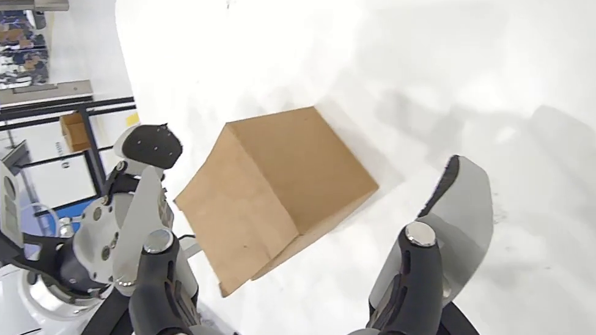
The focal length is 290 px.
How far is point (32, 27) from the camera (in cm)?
380.1
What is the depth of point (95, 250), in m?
0.247
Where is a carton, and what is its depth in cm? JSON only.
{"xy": [275, 192], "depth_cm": 15.9}
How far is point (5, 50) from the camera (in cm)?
375.0
